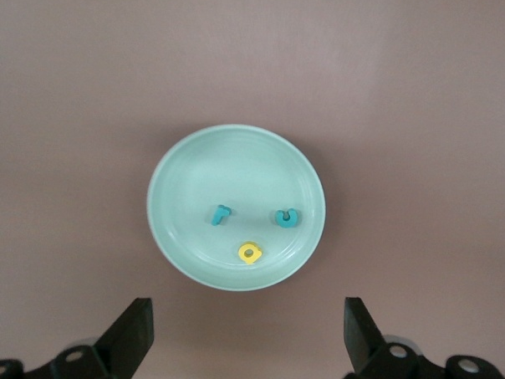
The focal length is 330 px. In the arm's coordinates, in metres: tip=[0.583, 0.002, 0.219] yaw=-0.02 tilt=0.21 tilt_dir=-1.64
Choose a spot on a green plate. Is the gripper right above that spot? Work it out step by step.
Green plate: pixel (244, 169)
Where the gripper would land: (262, 180)
Offset right in the picture ≈ -0.020 m
Offset up in the picture ≈ 0.013 m
Picture right, in the arm's axes = (cos(yaw), sin(yaw)) = (cos(-0.02), sin(-0.02)) = (1.000, -0.020)
Picture up, in the arm's axes = (-sin(yaw), cos(yaw)) = (0.020, 1.000)
Move = offset right × picture right + offset up × picture up = -0.020 × (1.000, -0.020) + 0.013 × (0.020, 1.000) = (-0.020, 0.013) m
Goal = tip + move = (0.583, 0.002) + (-0.020, 0.013) = (0.563, 0.015) m
Length of the move = √((-0.020)² + 0.013²) = 0.024 m
Lined up (within 0.02 m)? 0.024 ≥ 0.02, so no
